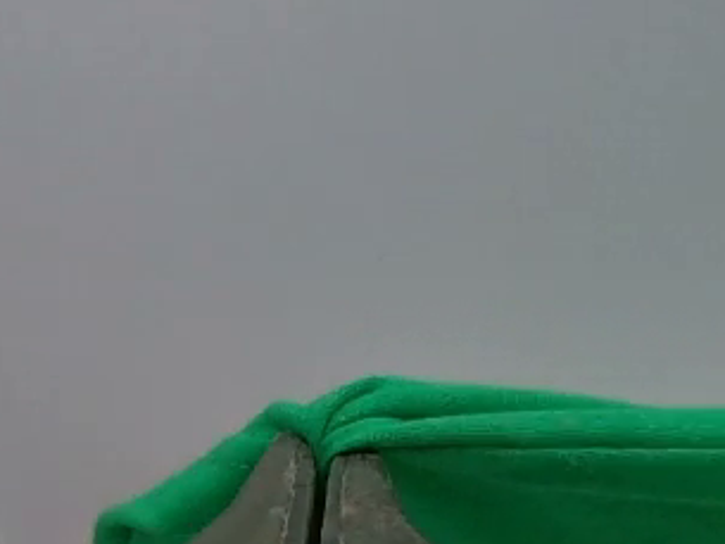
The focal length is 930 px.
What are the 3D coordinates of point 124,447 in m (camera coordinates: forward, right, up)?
(0.712, -0.184, -0.137)

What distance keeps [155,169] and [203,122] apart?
1.82 inches

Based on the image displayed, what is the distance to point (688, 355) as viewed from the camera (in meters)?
0.69

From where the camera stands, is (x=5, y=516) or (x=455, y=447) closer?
(x=455, y=447)

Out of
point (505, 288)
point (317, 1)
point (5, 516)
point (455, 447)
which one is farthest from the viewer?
point (5, 516)

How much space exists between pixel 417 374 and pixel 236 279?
0.495 ft

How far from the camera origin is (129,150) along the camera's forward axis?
2.037 feet

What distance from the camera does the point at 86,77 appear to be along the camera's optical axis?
602 millimetres

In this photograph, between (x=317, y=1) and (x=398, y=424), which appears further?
(x=317, y=1)

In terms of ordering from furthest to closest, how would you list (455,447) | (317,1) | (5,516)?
(5,516), (317,1), (455,447)

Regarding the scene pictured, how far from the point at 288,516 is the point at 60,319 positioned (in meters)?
0.60

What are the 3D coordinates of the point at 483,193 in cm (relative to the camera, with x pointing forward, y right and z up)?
(63.7, 8.2, 5.2)

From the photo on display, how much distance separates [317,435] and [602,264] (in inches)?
21.81

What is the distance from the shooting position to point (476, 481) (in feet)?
0.42

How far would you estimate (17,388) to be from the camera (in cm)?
69.1

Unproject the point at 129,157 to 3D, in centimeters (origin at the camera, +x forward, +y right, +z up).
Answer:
(62.3, -15.4, 7.4)

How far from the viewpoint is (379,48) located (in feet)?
1.97

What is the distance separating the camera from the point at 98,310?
2.185ft

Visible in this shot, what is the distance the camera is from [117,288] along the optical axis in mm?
659

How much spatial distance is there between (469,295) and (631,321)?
0.12 metres

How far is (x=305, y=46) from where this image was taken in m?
0.60

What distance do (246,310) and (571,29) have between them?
0.29m

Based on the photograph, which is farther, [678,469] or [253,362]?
[253,362]
